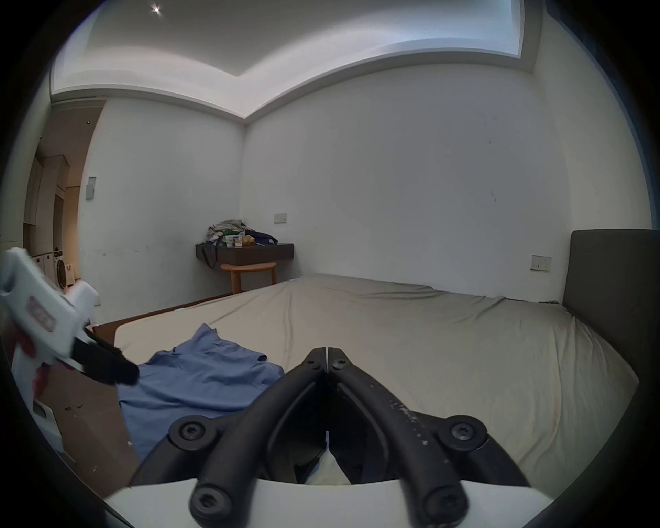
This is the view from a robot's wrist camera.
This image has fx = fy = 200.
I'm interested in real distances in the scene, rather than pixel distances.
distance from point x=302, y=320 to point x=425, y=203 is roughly 1.06 metres
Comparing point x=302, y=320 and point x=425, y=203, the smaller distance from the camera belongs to point x=302, y=320.
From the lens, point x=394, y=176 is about 1.25 metres away.
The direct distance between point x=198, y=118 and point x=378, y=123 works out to 2.00 metres.
